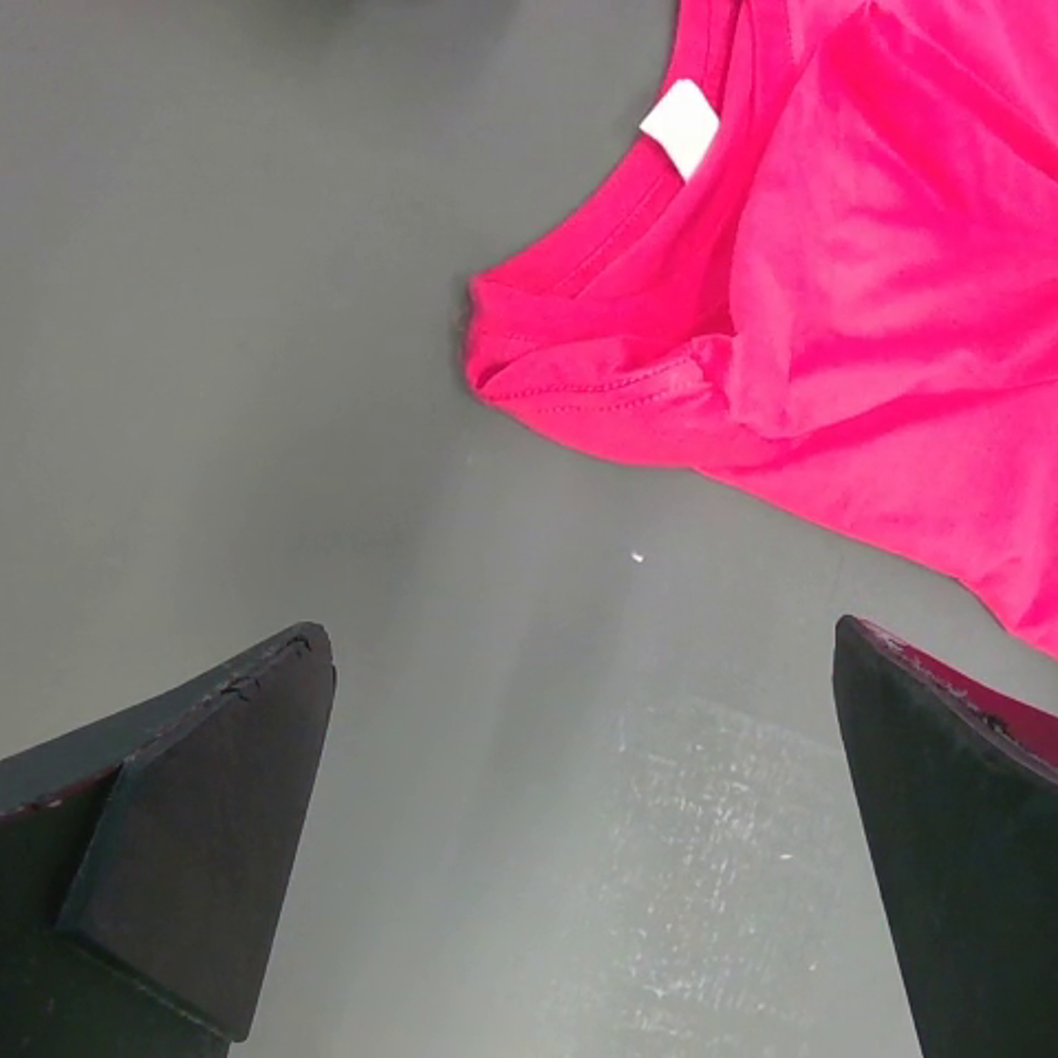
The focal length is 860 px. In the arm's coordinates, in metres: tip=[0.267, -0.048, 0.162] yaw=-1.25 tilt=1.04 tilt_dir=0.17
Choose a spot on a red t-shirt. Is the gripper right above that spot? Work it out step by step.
Red t-shirt: pixel (882, 325)
Where the gripper would land: (474, 650)
Gap right in the image ≈ 0.153 m
Gap up in the image ≈ 0.124 m
Image right, in the arm's axes = (cos(yaw), sin(yaw)) = (cos(-1.25), sin(-1.25)) = (0.315, -0.949)
Image up, in the arm's axes = (-sin(yaw), cos(yaw)) = (0.949, 0.315)
Move = gap right * image right + gap up * image up = 0.153 * (0.315, -0.949) + 0.124 * (0.949, 0.315) = (0.166, -0.106) m
Target = tip + move = (0.267, -0.048) + (0.166, -0.106) = (0.433, -0.154) m
Distance to move = sqrt(0.166^2 + (-0.106)^2) = 0.197 m
Lined up (within 0.02 m)? 0.197 >= 0.02, so no
